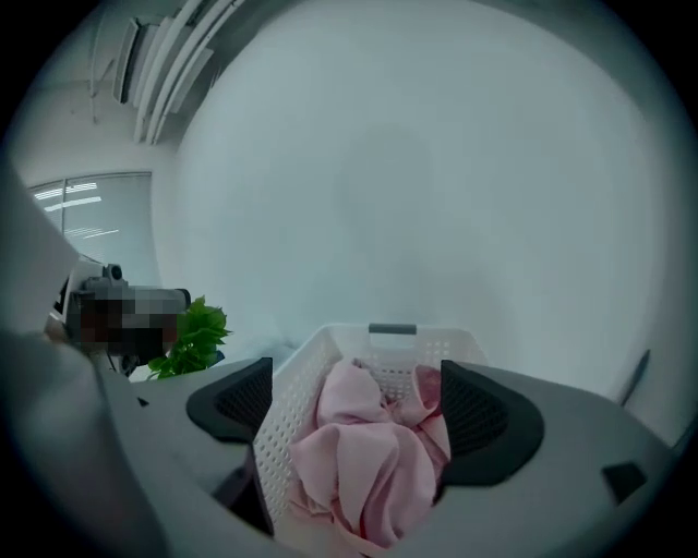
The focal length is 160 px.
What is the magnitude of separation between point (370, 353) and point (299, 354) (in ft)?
0.405

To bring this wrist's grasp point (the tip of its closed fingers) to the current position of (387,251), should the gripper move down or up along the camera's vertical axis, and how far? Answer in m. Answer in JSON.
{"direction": "up", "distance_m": 0.113}

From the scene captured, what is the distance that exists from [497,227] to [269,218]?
2.066 feet

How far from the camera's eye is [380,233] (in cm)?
36.5

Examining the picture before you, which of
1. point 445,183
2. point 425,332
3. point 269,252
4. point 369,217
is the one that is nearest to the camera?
point 425,332

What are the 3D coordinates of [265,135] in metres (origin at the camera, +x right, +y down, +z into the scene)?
(-0.310, -0.509, 0.441)

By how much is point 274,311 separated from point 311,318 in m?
0.186

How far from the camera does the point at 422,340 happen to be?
24.5 centimetres

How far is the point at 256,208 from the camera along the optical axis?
0.533m

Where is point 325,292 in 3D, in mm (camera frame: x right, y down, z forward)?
(-78, 44, 478)

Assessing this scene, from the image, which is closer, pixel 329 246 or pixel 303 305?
pixel 329 246

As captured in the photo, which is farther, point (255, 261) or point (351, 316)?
point (255, 261)

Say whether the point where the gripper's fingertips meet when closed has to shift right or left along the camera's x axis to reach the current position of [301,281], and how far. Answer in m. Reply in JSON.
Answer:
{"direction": "left", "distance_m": 0.154}

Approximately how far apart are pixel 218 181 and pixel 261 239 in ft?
1.590

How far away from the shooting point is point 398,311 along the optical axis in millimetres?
389

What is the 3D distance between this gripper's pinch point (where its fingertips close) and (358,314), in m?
0.342

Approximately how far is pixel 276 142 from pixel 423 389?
2.467 feet

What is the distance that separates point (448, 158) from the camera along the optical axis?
0.260 meters

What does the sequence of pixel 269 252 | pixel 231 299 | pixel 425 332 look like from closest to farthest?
pixel 425 332 < pixel 269 252 < pixel 231 299

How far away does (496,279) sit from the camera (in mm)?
274

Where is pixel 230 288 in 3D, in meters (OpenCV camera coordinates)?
(-0.631, 0.055, 0.744)

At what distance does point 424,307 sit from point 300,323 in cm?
41.2

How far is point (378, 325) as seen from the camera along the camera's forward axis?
0.274 m

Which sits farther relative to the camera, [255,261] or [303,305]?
[255,261]

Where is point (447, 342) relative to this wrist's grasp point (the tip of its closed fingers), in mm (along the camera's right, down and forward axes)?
(157, 49, 122)

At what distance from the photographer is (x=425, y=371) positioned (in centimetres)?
23.3

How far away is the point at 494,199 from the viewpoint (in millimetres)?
242
